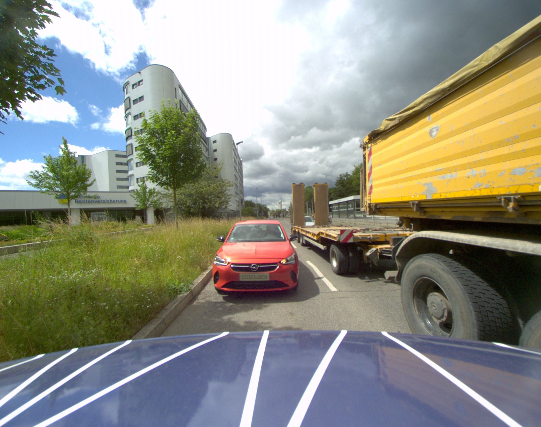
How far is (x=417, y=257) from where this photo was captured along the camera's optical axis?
2.73 m

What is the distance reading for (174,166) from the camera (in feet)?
33.5

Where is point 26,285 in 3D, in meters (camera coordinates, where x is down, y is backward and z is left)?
(1.42, -4.42, 4.80)

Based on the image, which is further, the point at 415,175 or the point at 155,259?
the point at 155,259

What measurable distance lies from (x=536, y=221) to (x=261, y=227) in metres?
4.88

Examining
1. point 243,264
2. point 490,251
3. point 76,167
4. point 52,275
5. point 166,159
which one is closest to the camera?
point 490,251

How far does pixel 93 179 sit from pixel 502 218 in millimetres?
21146

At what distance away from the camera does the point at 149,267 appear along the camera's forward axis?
18.9 ft

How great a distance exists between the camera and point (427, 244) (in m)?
2.87

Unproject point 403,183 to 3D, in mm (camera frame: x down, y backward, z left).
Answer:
(-333, -2592, -1485)

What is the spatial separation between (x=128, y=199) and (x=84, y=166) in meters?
21.5

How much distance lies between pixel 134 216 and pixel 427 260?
4823 centimetres

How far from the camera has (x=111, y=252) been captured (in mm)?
6190

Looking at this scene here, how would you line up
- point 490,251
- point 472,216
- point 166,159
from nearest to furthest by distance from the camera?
point 472,216
point 490,251
point 166,159

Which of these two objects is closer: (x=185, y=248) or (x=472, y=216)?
(x=472, y=216)

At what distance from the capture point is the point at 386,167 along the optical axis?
9.67 feet

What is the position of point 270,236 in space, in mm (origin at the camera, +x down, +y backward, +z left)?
(609, -6121, -17)

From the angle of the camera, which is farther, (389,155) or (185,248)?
(185,248)

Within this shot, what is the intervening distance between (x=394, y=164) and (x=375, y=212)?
90 centimetres

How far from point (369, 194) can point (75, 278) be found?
6.02 m

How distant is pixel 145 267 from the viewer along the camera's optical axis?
5478 mm

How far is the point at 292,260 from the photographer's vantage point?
4501 mm

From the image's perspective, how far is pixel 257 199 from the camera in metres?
56.4
